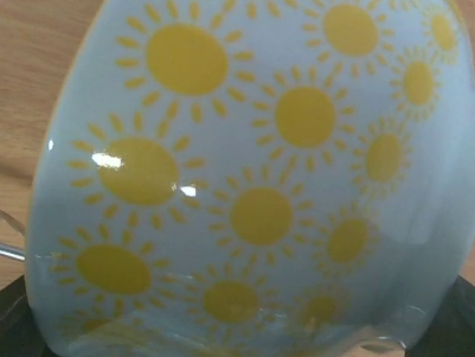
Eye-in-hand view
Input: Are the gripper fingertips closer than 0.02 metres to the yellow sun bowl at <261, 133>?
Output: no
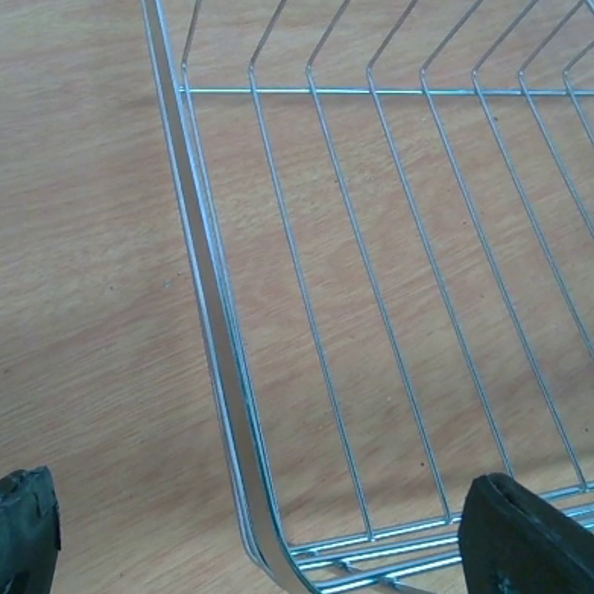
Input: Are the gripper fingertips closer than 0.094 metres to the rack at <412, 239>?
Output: no
